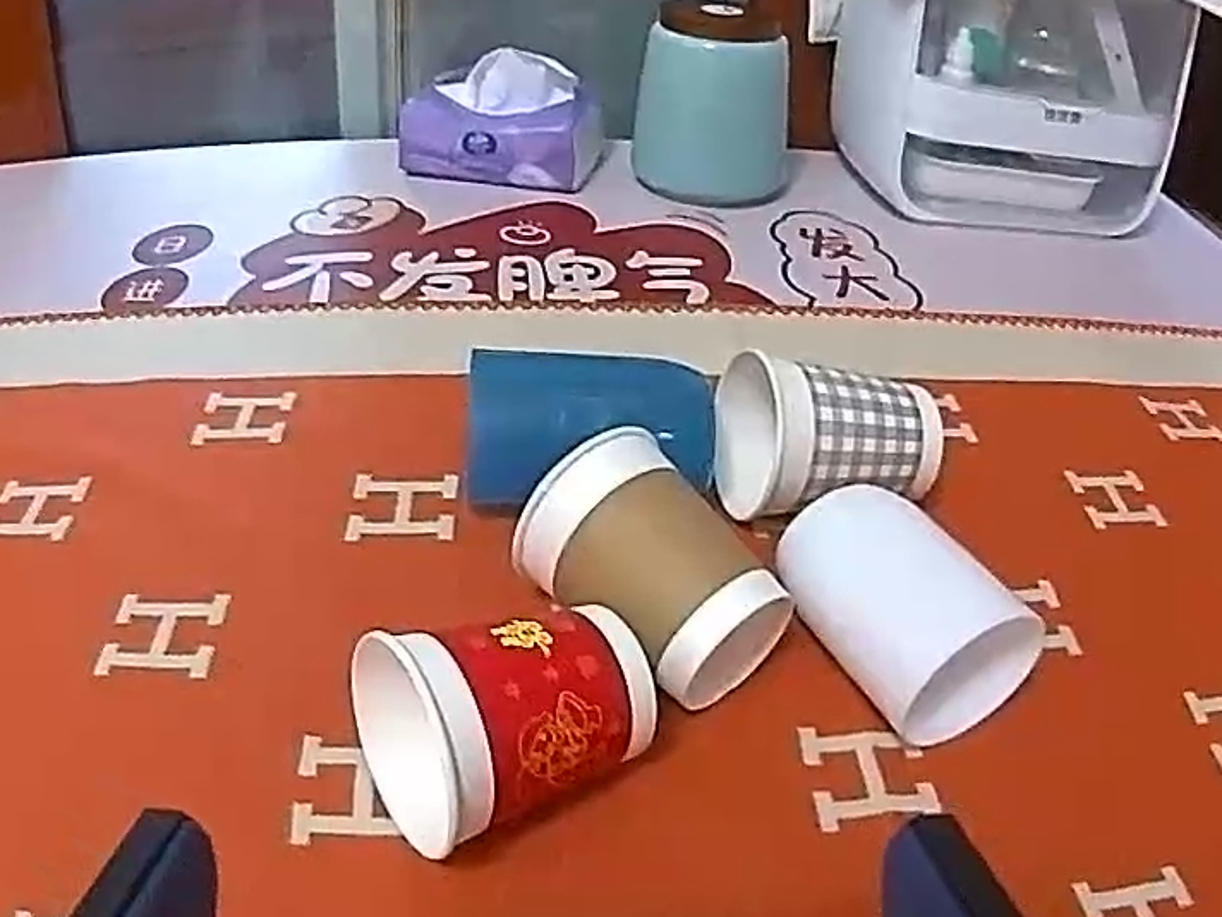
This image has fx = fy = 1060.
Q: Real-world size check: the white cup at <908, 612> or the teal canister at <714, 100>, which is smaller?
A: The white cup.
Q: Which is it in the photo: is the purple tissue box at <505, 126> up or down from the white cup at <908, 612>?
A: Up.
Q: Horizontal position check: is the purple tissue box at <505, 126> right or left of the white cup at <908, 612> in the image?
A: Left.
Q: When the purple tissue box at <505, 126> is moved to the teal canister at <714, 100>, does it go right or left in the photo?
A: Right.
Q: For the purple tissue box at <505, 126> to reach the brown cup at <651, 564>, which depth direction relative to the camera is needed: farther or closer?
A: Closer.
Q: Is it left or right that the checked cup at <831, 431> needs to move in order to be horizontally centred in the image?
A: Left.
Q: compared to the white cup at <908, 612>, is the purple tissue box at <505, 126> farther from or closer to the camera?
A: Farther.
Q: Relative to the photo, should the red cup at <505, 727> be pushed down or up so it arrives at the brown cup at <651, 564>?
A: Up.
